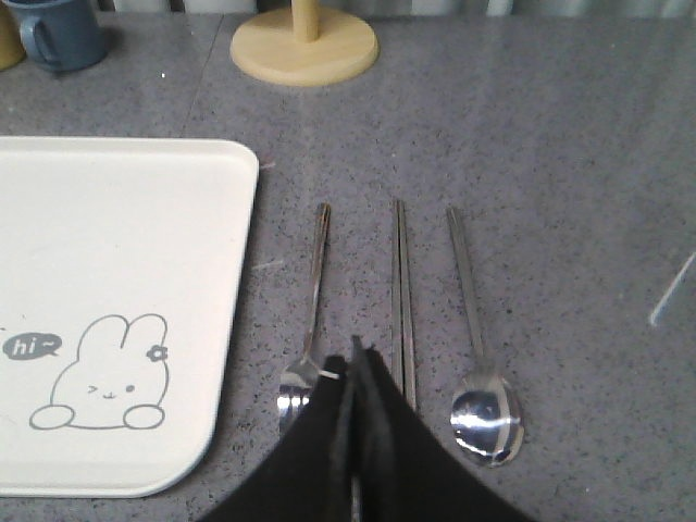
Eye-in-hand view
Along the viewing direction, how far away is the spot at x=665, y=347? 31.3 centimeters
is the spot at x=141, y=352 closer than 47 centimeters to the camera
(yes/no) yes
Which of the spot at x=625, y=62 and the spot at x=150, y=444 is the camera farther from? the spot at x=625, y=62
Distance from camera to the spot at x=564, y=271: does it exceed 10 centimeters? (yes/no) yes
